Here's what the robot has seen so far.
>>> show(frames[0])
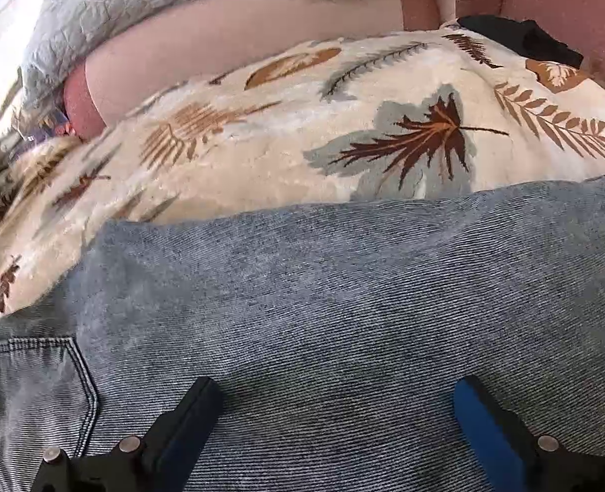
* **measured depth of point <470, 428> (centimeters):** 7.0
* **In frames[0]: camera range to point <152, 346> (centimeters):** 12.0
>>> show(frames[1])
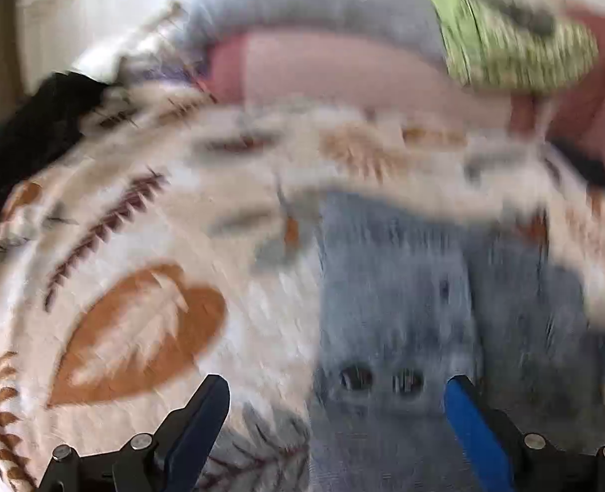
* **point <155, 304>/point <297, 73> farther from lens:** point <297, 73>
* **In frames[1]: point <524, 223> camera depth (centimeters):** 30.3
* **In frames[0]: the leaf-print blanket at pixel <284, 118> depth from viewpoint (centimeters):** 25.8
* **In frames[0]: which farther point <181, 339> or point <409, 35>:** point <409, 35>
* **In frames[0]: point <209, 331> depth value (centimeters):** 12.0
